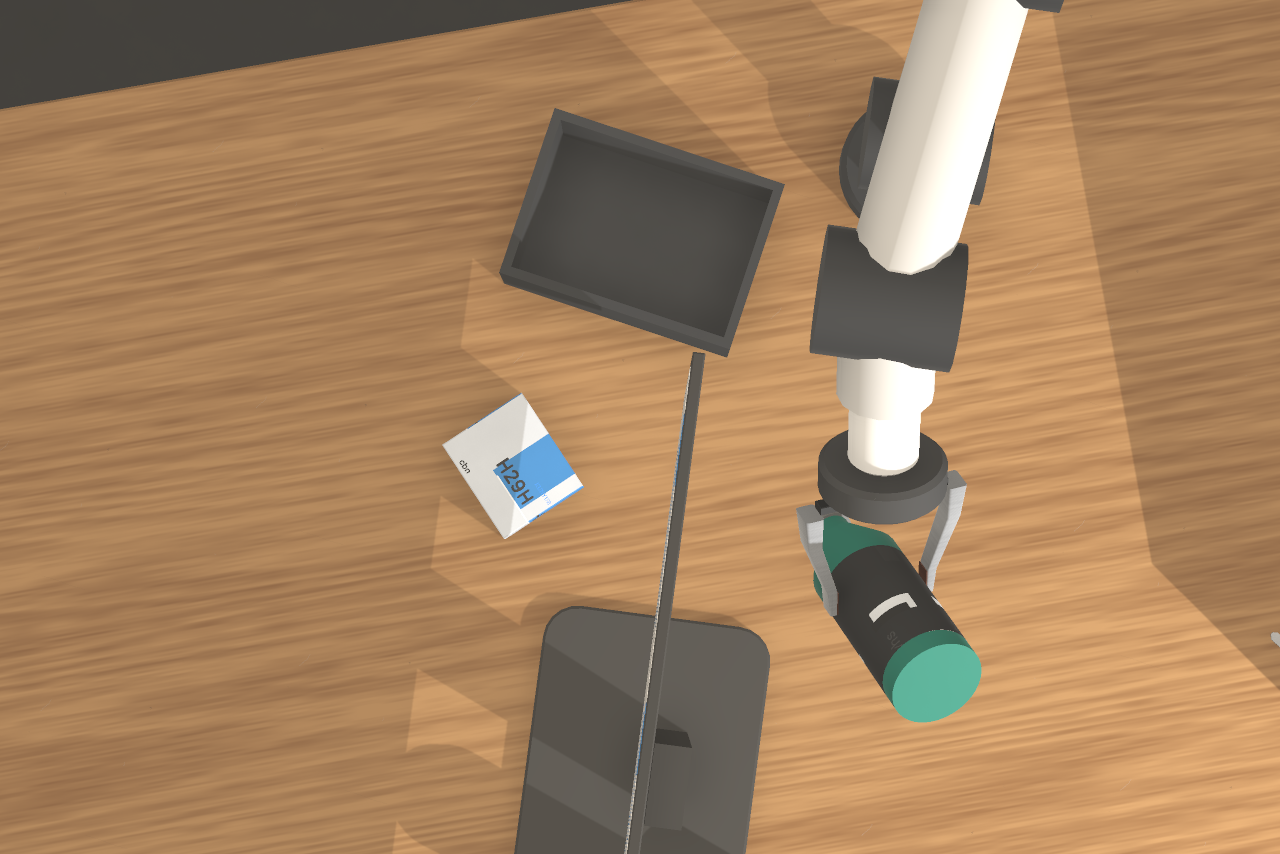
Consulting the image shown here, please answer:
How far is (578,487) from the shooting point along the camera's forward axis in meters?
2.556

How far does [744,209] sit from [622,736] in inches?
15.89

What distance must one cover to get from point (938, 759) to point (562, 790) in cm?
28.1

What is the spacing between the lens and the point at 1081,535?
8.466ft

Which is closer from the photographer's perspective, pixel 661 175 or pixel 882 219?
pixel 882 219

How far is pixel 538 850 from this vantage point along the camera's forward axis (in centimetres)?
256.0

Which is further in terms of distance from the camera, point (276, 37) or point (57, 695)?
point (276, 37)

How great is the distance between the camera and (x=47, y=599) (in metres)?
2.579

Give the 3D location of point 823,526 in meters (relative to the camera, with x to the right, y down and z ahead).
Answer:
(0.122, 0.066, 2.298)

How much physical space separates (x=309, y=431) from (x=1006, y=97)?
580 millimetres

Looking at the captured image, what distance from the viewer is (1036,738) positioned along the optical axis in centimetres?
257.3

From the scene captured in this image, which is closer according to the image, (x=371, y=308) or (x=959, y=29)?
(x=959, y=29)

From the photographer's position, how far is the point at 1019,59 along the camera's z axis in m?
2.598

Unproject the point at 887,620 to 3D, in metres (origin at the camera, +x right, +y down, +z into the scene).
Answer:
(0.157, 0.123, 2.191)

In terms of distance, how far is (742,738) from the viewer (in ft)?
8.410

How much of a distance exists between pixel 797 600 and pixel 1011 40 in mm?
653

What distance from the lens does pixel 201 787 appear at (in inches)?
101.27
